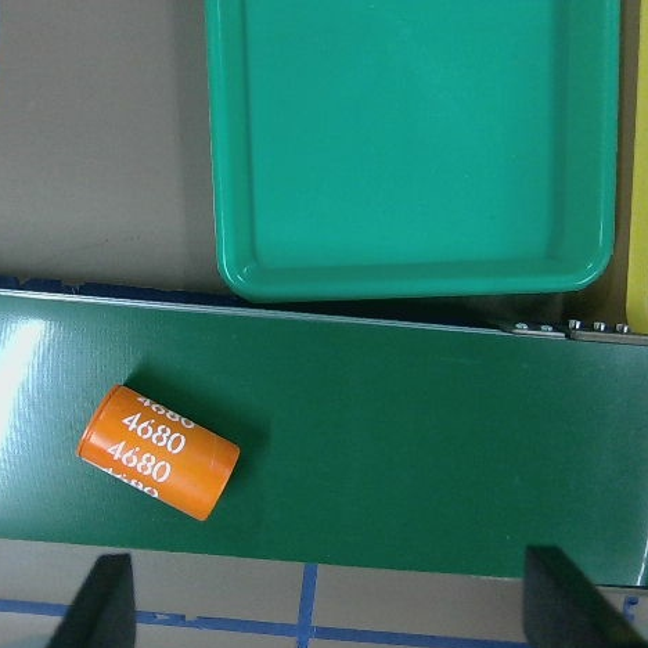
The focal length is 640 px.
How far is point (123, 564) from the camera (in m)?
0.14
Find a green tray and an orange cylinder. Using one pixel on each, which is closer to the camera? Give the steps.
Green tray: pixel (410, 146), depth ≈ 42.1 cm
Orange cylinder: pixel (140, 442), depth ≈ 36.1 cm
Depths: 36.1 < 42.1
Closer to the camera: orange cylinder
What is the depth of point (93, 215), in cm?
43.4
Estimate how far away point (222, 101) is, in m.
0.40
